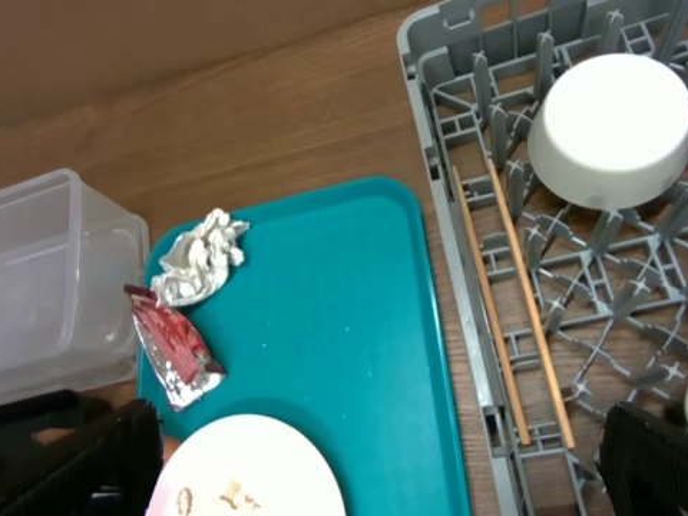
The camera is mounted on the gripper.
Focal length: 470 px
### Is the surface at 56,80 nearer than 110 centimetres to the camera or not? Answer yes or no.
yes

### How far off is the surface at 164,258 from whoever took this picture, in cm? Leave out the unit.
48.5

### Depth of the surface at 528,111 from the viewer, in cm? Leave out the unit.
41.3

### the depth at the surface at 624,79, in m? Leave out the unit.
0.317

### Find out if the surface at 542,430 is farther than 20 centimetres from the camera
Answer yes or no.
yes

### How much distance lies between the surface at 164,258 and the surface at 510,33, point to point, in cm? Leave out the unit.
40.0

